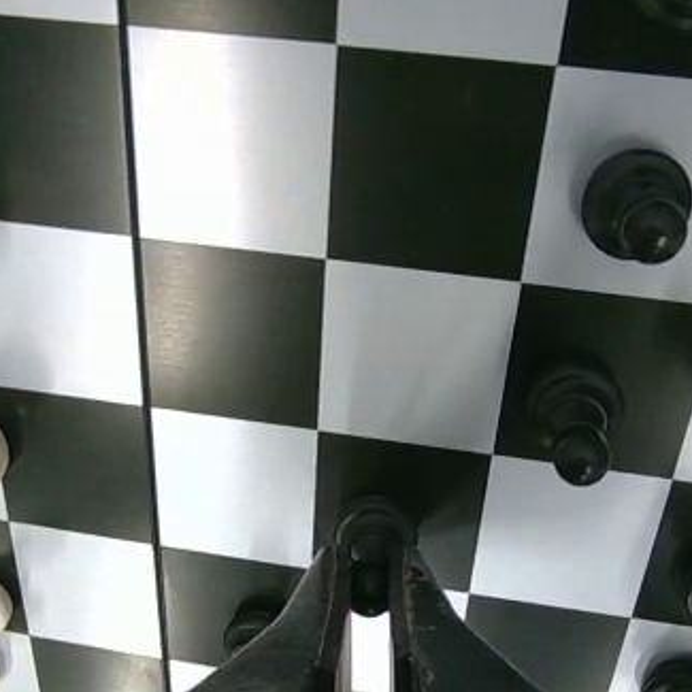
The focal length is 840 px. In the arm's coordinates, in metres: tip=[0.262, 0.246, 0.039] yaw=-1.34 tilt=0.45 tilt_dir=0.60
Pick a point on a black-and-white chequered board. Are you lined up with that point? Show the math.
Black-and-white chequered board: at (262, 188)
Going straight down, the gripper lands at: (366, 573)
Error right in the picture ≈ -0.018 m
Error up in the picture ≈ 0.065 m
Picture right, in the arm's axes = (cos(yaw), sin(yaw)) = (cos(-1.34), sin(-1.34)) = (0.229, -0.973)
Picture up, in the arm's axes = (-sin(yaw), cos(yaw)) = (0.973, 0.229)
Move = error right * picture right + error up * picture up = -0.018 * (0.229, -0.973) + 0.065 * (0.973, 0.229) = (0.059, 0.032) m
Target = tip + move = (0.262, 0.246) + (0.059, 0.032) = (0.321, 0.278) m
Distance to move = sqrt(0.059^2 + 0.032^2) = 0.067 m
Lined up (within 0.02 m)? 0.067 >= 0.02, so no
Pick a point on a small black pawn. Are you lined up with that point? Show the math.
Small black pawn: at (635, 201)
Going straight down, the gripper lands at: (366, 573)
Error right in the picture ≈ 0.038 m
Error up in the picture ≈ 0.065 m
Picture right, in the arm's axes = (cos(yaw), sin(yaw)) = (cos(-1.34), sin(-1.34)) = (0.229, -0.973)
Picture up, in the arm's axes = (-sin(yaw), cos(yaw)) = (0.973, 0.229)
Move = error right * picture right + error up * picture up = 0.038 * (0.229, -0.973) + 0.065 * (0.973, 0.229) = (0.072, -0.022) m
Target = tip + move = (0.262, 0.246) + (0.072, -0.022) = (0.334, 0.224) m
Distance to move = sqrt(0.072^2 + (-0.022)^2) = 0.075 m
Lined up (within 0.02 m)? 0.075 >= 0.02, so no
